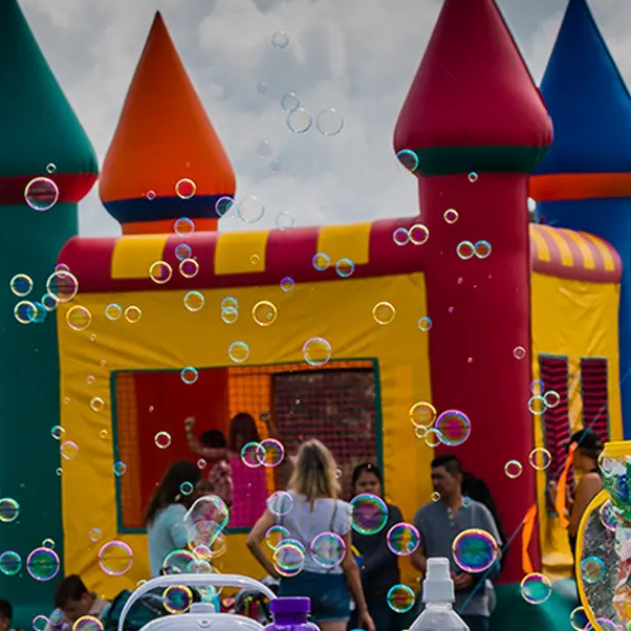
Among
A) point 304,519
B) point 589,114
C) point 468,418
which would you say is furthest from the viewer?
point 589,114

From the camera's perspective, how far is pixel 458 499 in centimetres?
1220

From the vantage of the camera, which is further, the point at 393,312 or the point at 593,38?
the point at 593,38

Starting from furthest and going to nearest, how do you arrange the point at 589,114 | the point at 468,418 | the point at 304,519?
the point at 589,114, the point at 468,418, the point at 304,519

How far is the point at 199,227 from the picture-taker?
1863 centimetres

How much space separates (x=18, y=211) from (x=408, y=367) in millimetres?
2466

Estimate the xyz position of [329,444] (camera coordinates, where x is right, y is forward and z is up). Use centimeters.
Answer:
(7, 1467, -68)

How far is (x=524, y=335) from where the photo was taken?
1317 cm

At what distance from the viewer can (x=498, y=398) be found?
13.0 metres

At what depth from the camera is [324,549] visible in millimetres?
9588

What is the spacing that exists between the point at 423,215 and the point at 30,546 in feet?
8.72

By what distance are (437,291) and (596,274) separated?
3139 mm

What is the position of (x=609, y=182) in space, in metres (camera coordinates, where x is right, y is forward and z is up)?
(1.87, 17.88, 0.84)

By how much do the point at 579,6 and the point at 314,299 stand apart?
5995mm

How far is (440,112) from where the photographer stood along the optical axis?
13.0 meters

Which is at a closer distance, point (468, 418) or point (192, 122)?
point (468, 418)

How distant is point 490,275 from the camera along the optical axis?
13012 mm

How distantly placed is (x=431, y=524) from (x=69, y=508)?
2571 millimetres

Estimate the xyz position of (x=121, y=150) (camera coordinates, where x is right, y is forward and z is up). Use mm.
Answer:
(-1301, 18820, 1105)

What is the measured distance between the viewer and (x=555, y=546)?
14135 millimetres

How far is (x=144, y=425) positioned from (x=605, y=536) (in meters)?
12.6

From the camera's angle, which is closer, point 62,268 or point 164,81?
point 62,268

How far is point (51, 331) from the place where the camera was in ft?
46.5
